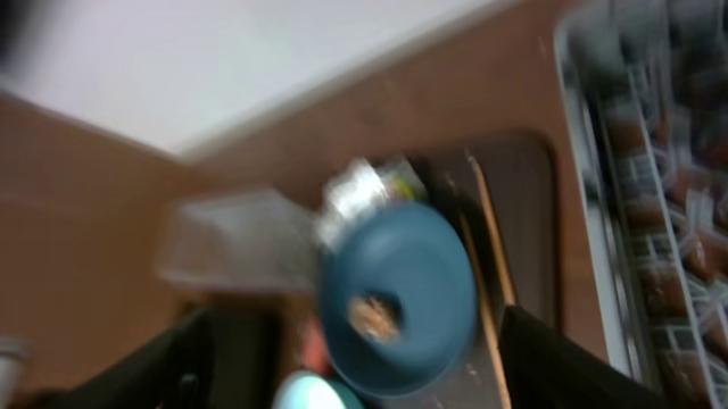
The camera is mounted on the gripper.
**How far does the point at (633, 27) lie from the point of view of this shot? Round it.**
Around 0.29 m.

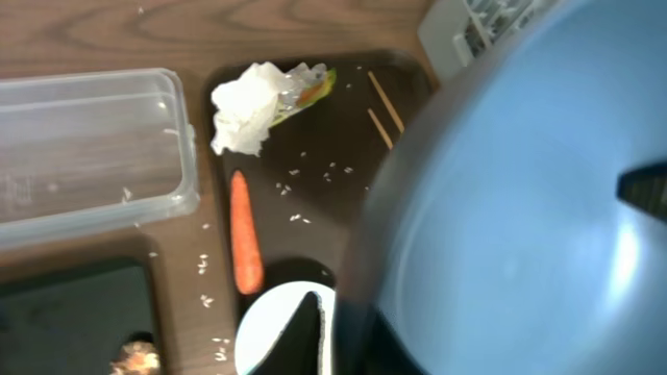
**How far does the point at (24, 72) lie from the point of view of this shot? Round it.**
Around 0.39 m.

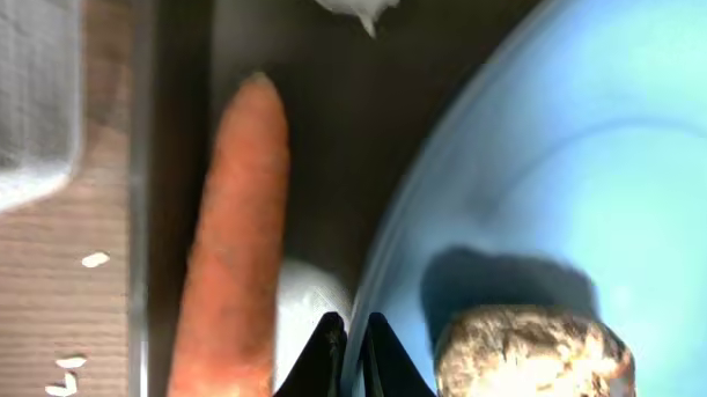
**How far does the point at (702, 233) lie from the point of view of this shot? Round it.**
Around 0.12 m.

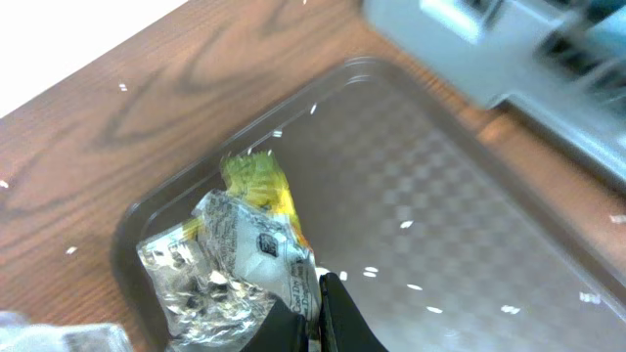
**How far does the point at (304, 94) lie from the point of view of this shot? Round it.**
Around 0.30 m.

